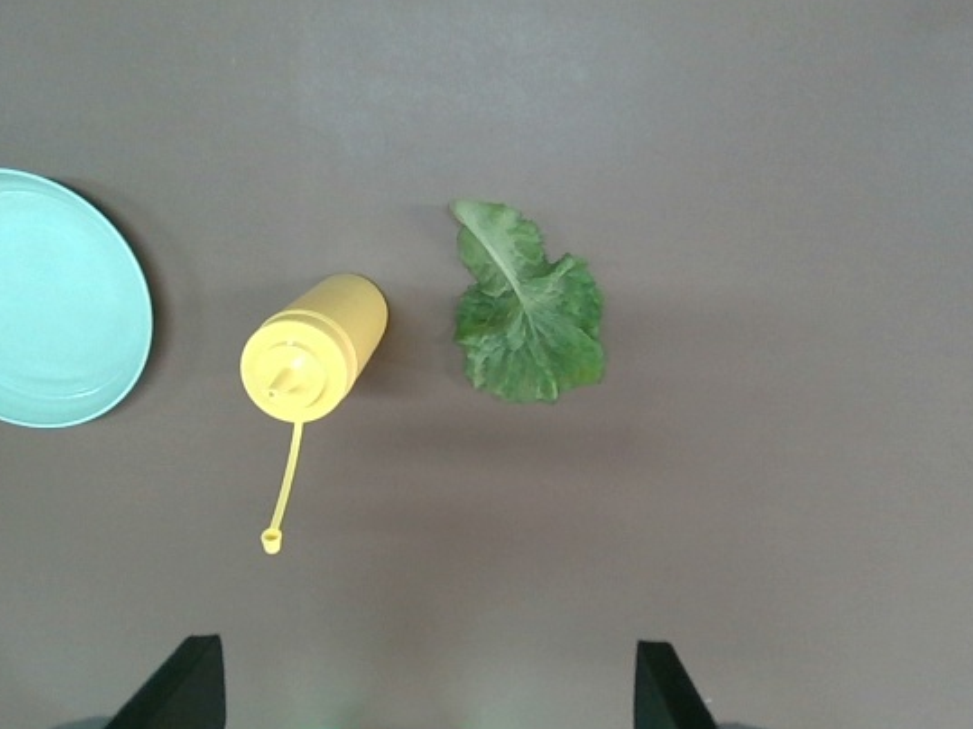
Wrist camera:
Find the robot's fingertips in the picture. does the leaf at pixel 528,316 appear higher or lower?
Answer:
The leaf at pixel 528,316 is higher in the picture.
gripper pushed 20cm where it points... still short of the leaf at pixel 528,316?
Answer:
yep
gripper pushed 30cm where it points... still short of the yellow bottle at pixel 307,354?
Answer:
nope
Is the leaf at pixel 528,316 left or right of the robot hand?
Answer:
From what I can see, right.
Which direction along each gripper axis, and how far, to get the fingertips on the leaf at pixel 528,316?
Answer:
In the gripper's own frame, the offset from the fingertips to the leaf at pixel 528,316 is 49mm to the right, 81mm up and 385mm forward.
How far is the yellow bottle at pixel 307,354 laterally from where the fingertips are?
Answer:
For the yellow bottle at pixel 307,354: 84mm to the left.
